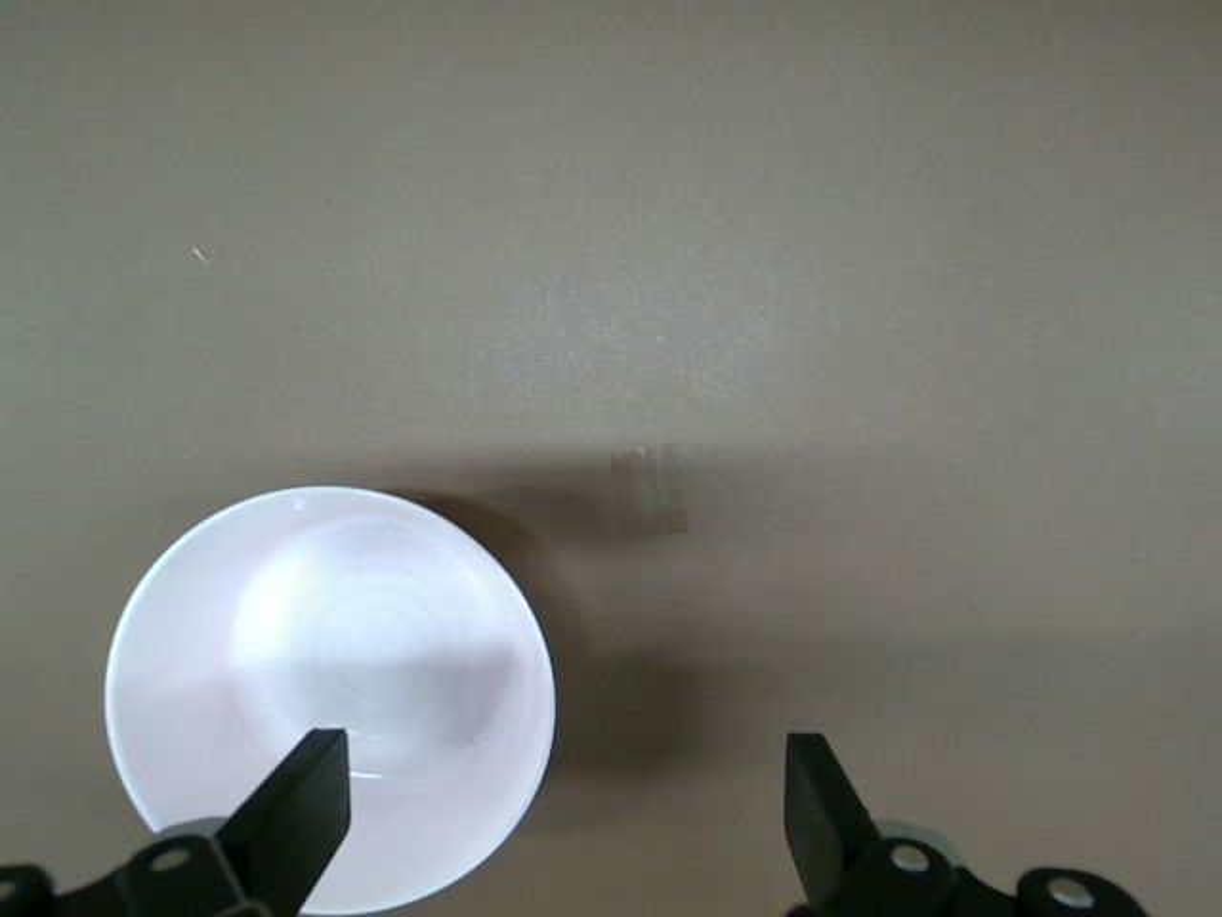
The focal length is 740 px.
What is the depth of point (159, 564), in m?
0.195
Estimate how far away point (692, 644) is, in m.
0.241
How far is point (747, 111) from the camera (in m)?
0.232
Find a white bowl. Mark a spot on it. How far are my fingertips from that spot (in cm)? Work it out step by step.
Where the fingertips would meet: at (570, 746), depth ≈ 16.4 cm
White bowl: at (312, 606), depth ≈ 23.5 cm
Ahead = object depth - fingertip depth = 23.5 - 16.4 = 7.1 cm
Right of the fingertips ≈ -8.7 cm
Down from the fingertips ≈ -1.8 cm
Straight-line distance = sqrt(ahead^2 + right^2 + down^2) = sqrt(7.1^2 + (-8.7)^2 + (-1.8)^2) = 11.4 cm
